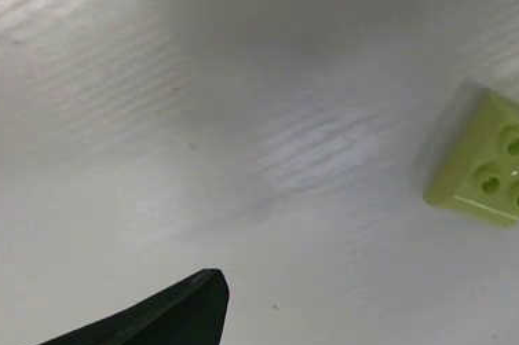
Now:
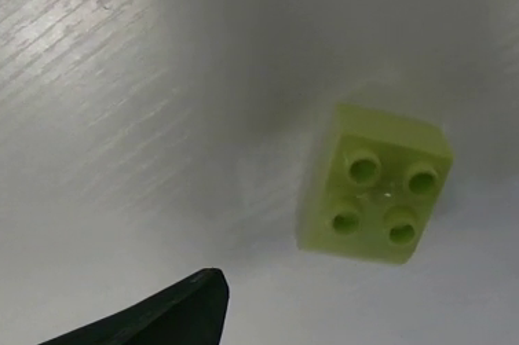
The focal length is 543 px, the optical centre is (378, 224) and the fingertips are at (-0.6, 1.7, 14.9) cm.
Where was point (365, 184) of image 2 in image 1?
[517, 157]
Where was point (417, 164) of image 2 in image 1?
out of view
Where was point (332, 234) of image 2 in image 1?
[479, 192]
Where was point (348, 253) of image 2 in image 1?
[475, 211]
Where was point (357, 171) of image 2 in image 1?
[511, 147]
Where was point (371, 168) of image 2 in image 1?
out of view
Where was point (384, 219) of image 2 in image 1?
[515, 186]
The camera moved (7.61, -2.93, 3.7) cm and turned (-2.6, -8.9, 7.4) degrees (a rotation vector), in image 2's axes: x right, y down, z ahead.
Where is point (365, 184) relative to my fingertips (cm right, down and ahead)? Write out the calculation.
Match in image 1: (517, 157)
Lens distortion: small
Without the rotation = (517, 157) rotated by (2.6, 8.9, -7.4) degrees = (600, 103)
Disparity in x = 600 - 365 = 235 px
Pixels from centre = 600 - 378 = 222 px
Depth = (focal length * move right - pixels from centre * move ahead) / disparity = (543 * 7.61 - 222 * 3.7) / 235 = (4132.23 - 821.4) / 235 = 3310.83 / 235 = 14.1 cm
Right of the camera = (x - centre x) * depth / focal length = (365 - 378) * 14.1 / 543 = -0.3 cm
Down from the camera = (y - centre y) * depth / focal length = (184 - 224) * 14.1 / 543 = -1.0 cm
Offset = (right, down, depth) - fingertips = (-0.3, -1.0, 14.1) - (-0.6, 1.7, 14.9) = (0.3, -2.7, -0.8) cm
Would the fingertips close on that exact spot? no
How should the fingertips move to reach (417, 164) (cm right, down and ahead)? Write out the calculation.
Match in image 1: out of view, so can't triangulate
Depth by eye ~ 14.2 cm
Right of the camera = (x - centre x) * depth / focal length = (417 - 378) * 14.2 / 543 = 1.0 cm
Down from the camera = (y - centre y) * depth / focal length = (164 - 224) * 14.2 / 543 = -1.6 cm
Offset = (right, down, depth) - fingertips = (1.0, -1.6, 14.2) - (-0.6, 1.7, 14.9) = (1.6, -3.3, -0.7) cm
Would the fingertips close on that exact spot? no
